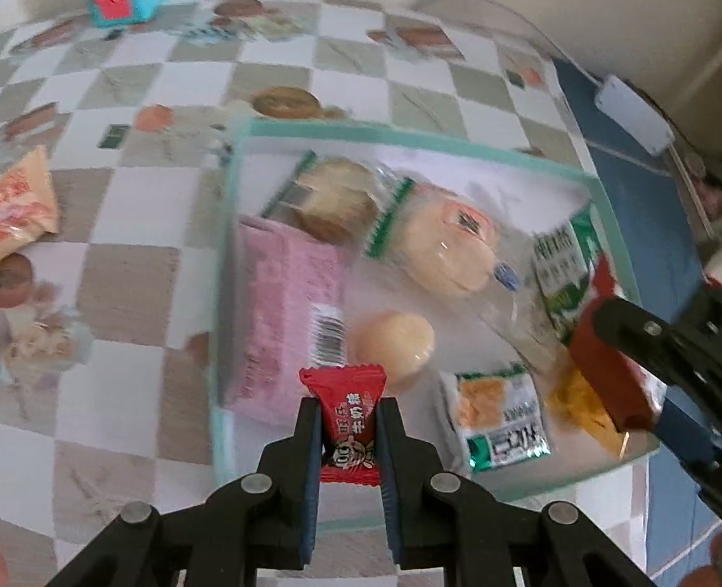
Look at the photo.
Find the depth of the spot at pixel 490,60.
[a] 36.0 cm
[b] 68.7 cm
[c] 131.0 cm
a
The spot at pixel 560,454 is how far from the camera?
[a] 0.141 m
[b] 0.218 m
b
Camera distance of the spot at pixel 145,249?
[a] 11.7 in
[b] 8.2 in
b
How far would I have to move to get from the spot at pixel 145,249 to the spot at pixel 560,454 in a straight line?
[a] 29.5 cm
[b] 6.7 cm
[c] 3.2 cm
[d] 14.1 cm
a
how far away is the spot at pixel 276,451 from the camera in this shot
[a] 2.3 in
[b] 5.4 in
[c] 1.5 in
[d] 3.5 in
d
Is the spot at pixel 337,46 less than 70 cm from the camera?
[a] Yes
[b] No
a
